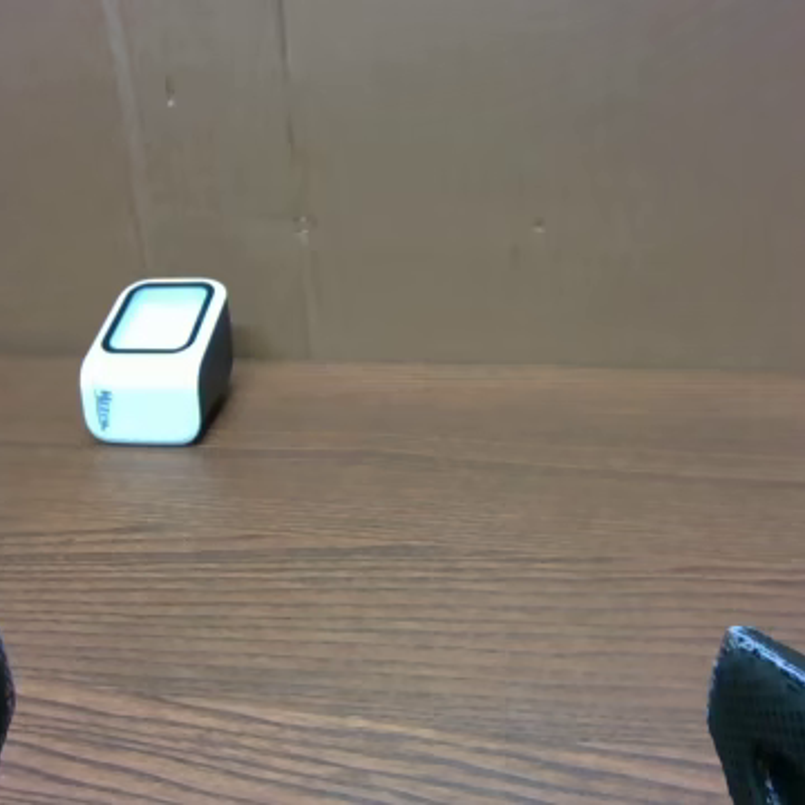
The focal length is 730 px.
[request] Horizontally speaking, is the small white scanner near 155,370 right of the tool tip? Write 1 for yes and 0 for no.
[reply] 0
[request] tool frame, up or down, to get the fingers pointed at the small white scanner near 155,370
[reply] Down
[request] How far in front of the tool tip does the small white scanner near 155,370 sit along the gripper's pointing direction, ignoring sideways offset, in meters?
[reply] Roughly 0.399 meters
